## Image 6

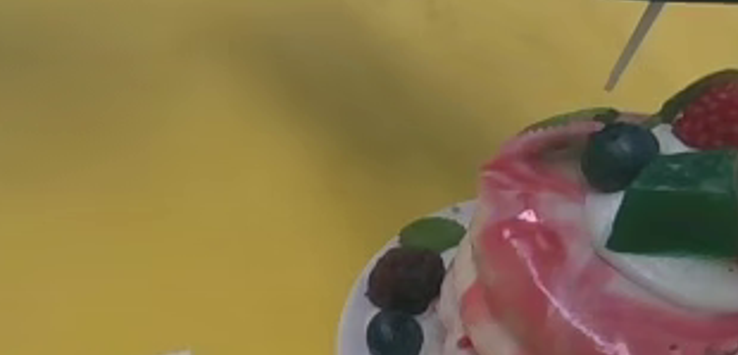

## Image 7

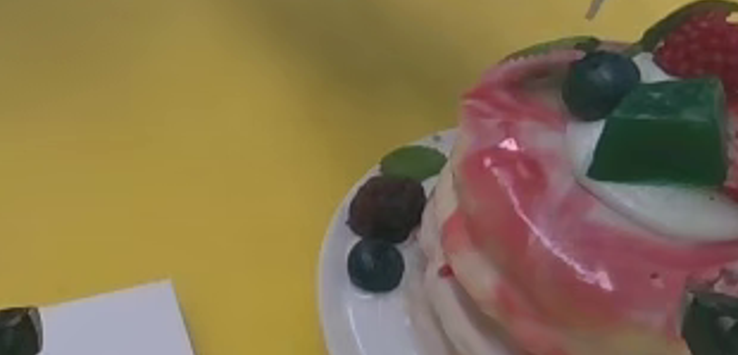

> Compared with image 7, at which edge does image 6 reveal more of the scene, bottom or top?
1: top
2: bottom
1
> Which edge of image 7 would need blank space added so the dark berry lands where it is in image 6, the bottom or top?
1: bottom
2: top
2
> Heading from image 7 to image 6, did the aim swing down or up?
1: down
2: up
2
